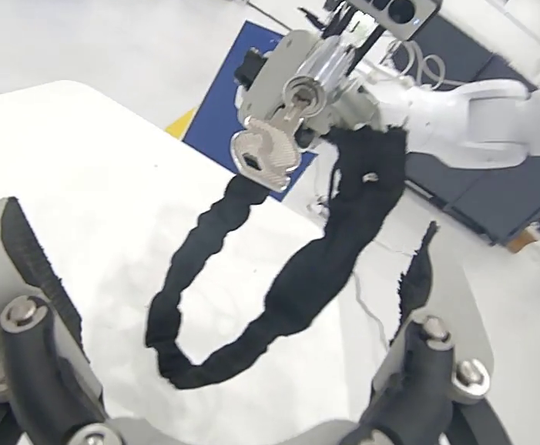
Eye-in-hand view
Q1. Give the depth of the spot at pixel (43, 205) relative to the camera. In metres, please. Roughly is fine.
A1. 0.38 m

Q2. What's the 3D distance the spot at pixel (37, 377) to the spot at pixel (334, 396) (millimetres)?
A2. 414 mm

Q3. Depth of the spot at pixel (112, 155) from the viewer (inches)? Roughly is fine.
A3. 21 in

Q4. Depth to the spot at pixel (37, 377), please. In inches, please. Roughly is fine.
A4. 3 in

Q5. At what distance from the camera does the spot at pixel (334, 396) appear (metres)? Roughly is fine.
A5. 0.43 m

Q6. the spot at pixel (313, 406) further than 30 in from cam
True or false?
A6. false

